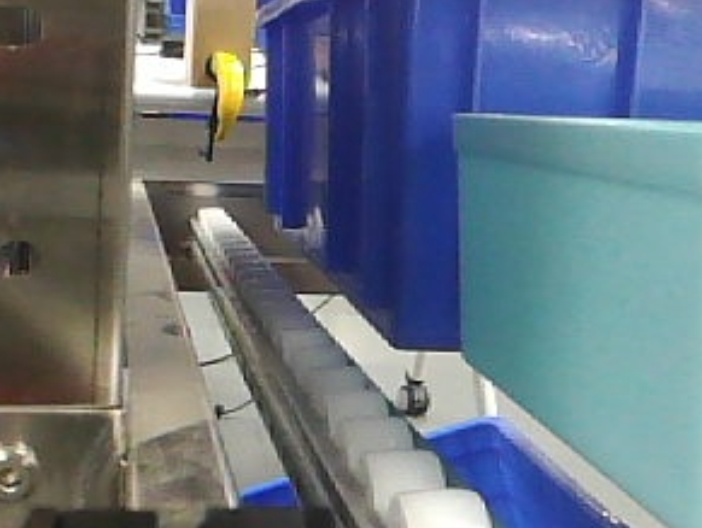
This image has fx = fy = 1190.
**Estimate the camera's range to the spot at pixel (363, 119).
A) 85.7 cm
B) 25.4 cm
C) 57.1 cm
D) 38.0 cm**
C

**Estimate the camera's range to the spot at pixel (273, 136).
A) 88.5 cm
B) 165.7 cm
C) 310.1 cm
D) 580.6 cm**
A

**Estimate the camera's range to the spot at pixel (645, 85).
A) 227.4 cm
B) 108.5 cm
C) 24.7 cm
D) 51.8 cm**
D

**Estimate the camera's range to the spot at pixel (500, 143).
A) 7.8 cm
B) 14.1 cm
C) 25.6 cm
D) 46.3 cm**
D

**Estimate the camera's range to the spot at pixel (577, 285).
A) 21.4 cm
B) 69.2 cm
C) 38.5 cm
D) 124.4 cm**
C

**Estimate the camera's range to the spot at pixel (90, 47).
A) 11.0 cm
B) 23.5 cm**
B

